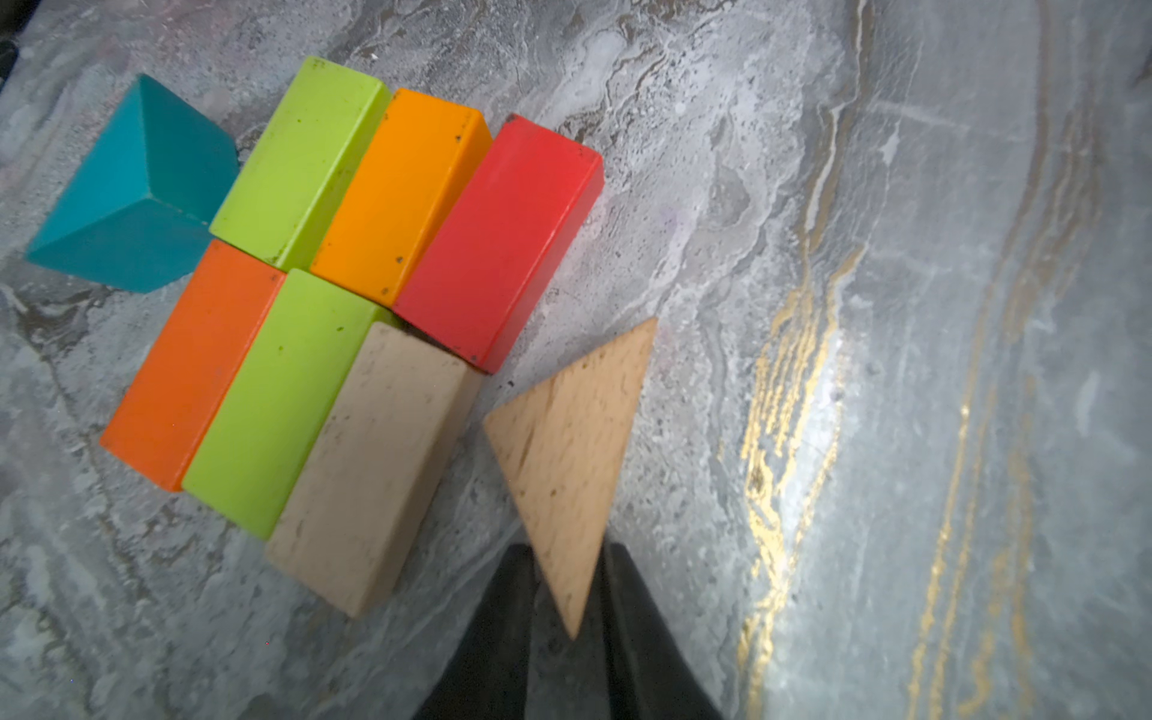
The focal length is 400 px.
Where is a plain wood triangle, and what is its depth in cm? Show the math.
Position in the image: (569, 450)
Edges: (490, 446), (617, 479)
Span in the image = sqrt((617 - 490)^2 + (479 - 446)^2) = 131 px
Real span: about 2.9 cm
Depth = focal length * real span / span in the image = 400 * 2.9 / 131 = 8.9 cm
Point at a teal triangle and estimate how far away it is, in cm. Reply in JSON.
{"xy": [134, 186], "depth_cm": 10.4}
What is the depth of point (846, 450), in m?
0.09
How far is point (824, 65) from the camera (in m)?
0.11
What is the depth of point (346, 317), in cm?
10.3
